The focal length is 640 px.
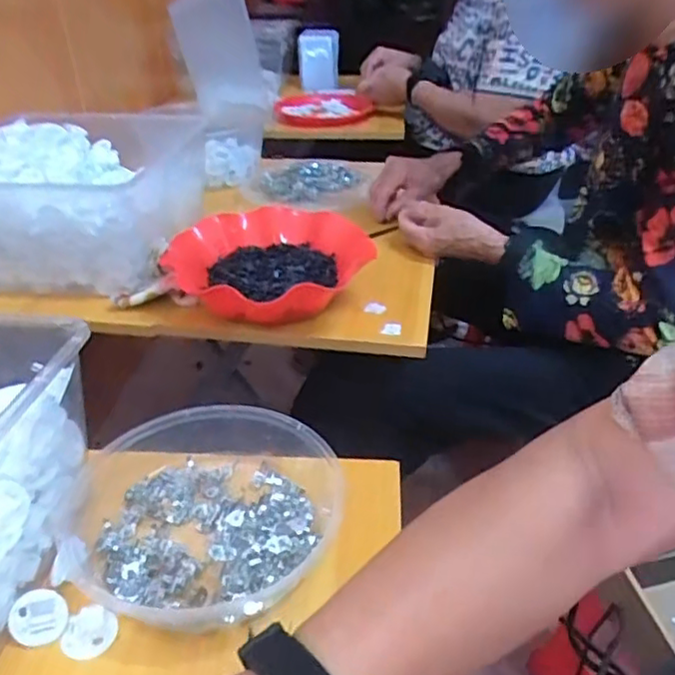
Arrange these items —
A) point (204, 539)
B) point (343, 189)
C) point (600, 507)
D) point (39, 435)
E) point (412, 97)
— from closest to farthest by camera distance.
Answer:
point (600, 507)
point (39, 435)
point (204, 539)
point (343, 189)
point (412, 97)

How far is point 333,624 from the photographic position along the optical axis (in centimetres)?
26.6

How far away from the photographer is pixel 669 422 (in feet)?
0.84

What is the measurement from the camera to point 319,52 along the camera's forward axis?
62.20 inches

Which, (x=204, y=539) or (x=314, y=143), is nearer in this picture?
(x=204, y=539)

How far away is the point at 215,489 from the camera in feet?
1.61

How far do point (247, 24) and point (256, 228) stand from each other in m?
0.70

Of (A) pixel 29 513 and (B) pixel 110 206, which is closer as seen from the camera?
(A) pixel 29 513

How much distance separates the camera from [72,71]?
1096 mm

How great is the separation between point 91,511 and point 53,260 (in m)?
0.38

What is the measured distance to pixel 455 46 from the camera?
127.5 centimetres

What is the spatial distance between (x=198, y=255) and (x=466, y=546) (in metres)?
0.55

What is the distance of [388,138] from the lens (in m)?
1.37

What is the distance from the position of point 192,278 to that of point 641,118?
0.52 meters

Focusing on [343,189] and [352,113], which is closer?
[343,189]

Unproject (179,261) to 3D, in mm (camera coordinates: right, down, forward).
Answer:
(-174, -84, 697)

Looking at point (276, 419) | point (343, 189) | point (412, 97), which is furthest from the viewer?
point (412, 97)

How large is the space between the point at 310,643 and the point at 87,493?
0.859 ft

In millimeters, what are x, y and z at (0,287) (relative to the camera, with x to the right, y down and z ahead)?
(-404, -60, 761)

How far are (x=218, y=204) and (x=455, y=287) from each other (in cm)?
46.0

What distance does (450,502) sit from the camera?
0.30 m

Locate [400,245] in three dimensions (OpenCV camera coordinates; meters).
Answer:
(0.086, -0.125, 0.861)

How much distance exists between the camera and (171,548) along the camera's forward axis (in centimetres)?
44.1
